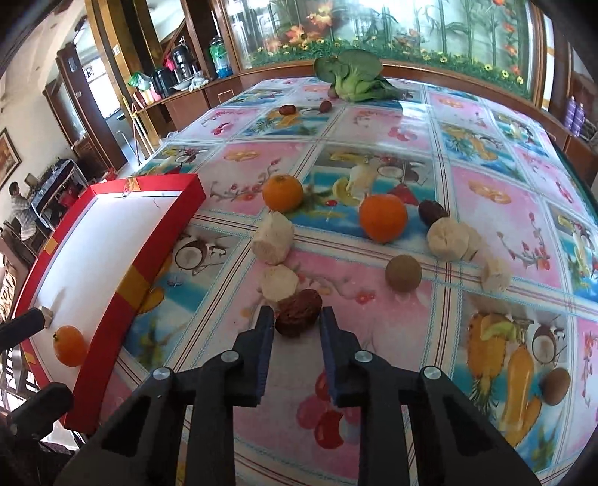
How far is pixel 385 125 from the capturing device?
261 mm

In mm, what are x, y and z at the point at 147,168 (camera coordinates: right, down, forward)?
(-239, -137, 297)

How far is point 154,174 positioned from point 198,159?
7.4cm

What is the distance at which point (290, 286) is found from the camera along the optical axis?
132 millimetres

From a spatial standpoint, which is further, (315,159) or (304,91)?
(304,91)

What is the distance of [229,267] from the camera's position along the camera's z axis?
161mm

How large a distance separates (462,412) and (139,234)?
270mm

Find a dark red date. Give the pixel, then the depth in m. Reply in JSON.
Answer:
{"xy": [298, 312], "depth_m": 0.116}

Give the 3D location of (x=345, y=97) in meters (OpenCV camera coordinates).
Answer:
(0.084, -0.268, 0.324)

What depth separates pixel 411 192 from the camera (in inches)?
6.97

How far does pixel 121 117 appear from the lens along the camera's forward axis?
2613mm

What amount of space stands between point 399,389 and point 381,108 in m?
0.383

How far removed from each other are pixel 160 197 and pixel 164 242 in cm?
9.5

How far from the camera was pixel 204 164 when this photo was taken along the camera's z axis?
0.269 meters

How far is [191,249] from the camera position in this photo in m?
0.179

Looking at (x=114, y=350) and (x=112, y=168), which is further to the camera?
(x=112, y=168)

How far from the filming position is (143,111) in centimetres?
133.7

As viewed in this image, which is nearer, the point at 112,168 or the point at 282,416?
the point at 282,416

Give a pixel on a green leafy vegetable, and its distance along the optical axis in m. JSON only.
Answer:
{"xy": [351, 77], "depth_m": 0.295}

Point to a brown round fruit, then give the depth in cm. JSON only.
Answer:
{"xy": [404, 273], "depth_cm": 11.9}
